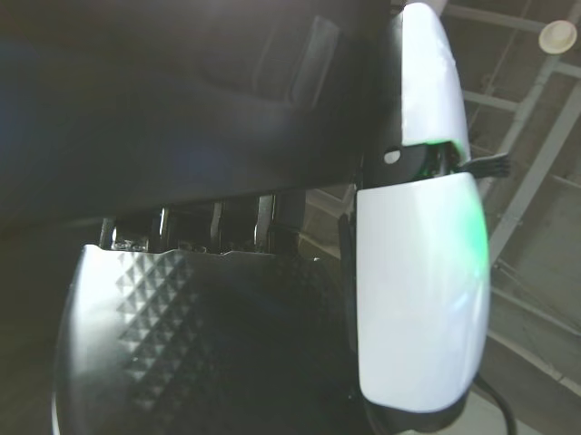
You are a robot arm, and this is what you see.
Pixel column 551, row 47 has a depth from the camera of 1.51 m.
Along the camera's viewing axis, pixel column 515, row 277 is 2.10 m out.
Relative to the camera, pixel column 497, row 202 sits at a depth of 1.90 m.
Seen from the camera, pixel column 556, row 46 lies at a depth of 1.49 m.
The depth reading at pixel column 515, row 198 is 1.85 m.
